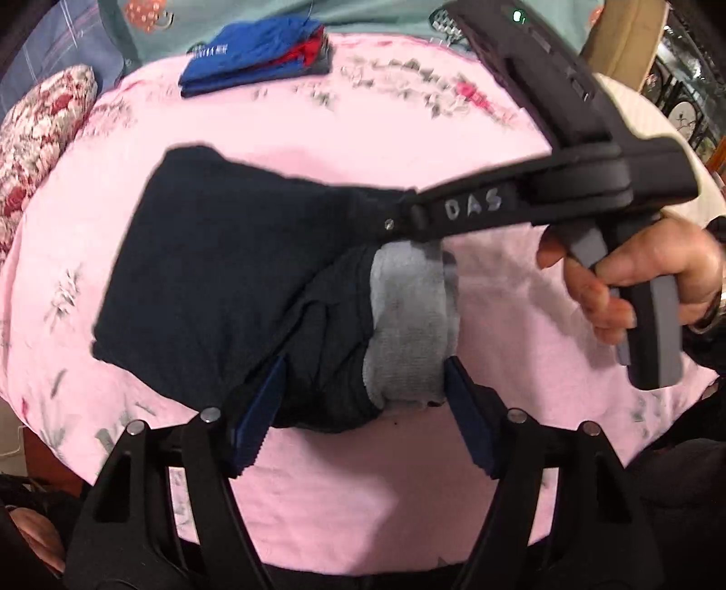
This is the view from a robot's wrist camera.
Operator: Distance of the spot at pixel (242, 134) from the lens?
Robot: 0.27m
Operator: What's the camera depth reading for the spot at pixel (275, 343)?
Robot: 0.12m
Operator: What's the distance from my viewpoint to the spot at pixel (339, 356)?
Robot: 0.11m
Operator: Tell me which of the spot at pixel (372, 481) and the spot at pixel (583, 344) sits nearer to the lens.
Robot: The spot at pixel (372, 481)
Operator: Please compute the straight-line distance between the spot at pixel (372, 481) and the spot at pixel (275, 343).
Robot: 0.10m
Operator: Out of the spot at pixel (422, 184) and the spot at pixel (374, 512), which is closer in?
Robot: The spot at pixel (374, 512)
